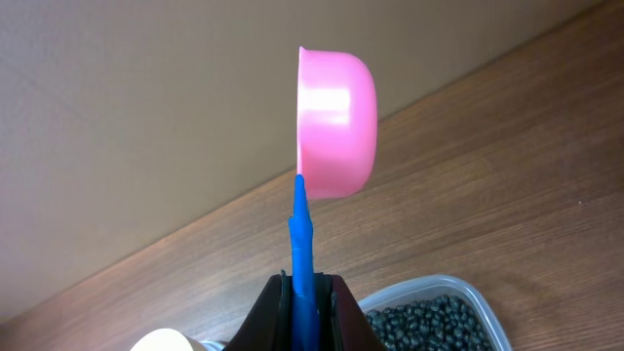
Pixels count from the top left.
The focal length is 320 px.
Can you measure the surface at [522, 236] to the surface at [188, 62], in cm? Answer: 46.1
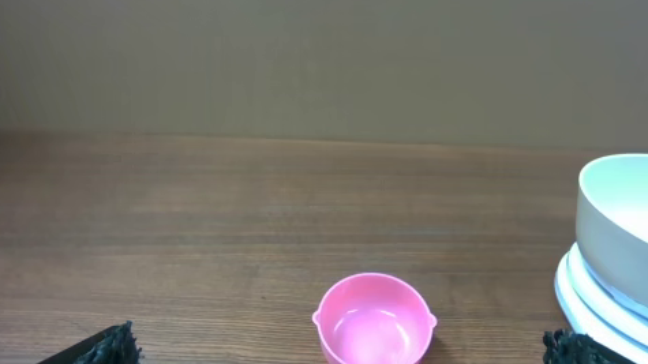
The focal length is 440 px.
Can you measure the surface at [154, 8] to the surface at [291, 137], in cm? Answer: 23.1
